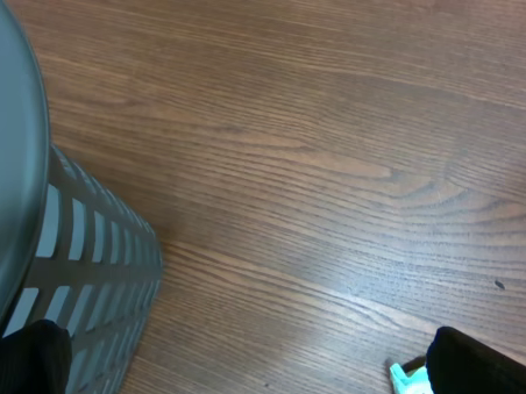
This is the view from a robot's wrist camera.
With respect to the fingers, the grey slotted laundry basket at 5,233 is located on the left.
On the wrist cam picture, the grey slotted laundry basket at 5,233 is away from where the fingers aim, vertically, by thirty-two millimetres up.
